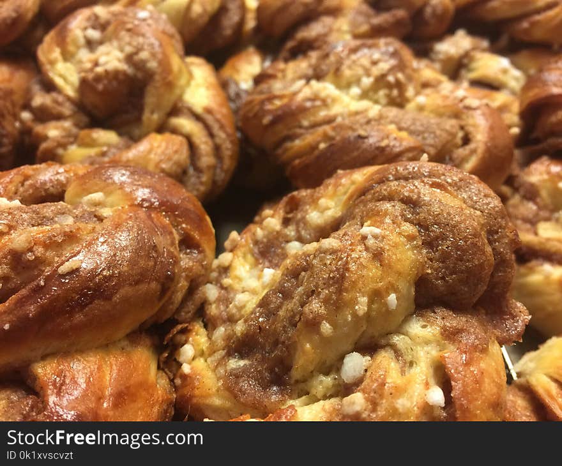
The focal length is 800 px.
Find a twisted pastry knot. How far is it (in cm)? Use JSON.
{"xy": [357, 305], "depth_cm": 19.2}
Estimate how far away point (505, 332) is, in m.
0.207
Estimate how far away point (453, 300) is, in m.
0.202
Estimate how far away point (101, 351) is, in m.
0.201
